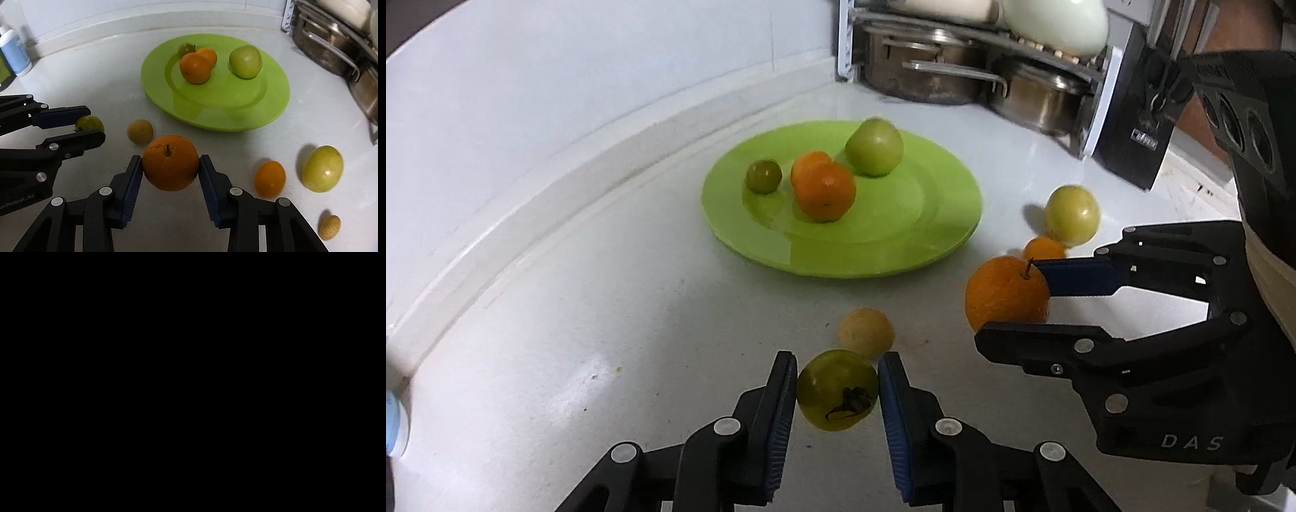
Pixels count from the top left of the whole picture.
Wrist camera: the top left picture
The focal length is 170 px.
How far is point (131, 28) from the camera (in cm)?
36.3
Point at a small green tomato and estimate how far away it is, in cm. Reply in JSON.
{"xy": [91, 123], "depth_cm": 13.9}
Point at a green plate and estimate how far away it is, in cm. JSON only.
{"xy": [275, 100], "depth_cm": 18.8}
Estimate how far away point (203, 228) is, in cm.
12.3
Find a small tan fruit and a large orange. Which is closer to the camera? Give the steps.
Small tan fruit: at (140, 131), depth ≈ 16.8 cm
Large orange: at (171, 162), depth ≈ 10.0 cm
Compare the depths: 10.0 < 16.8
Closer to the camera: large orange
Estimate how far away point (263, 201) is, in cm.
6.8
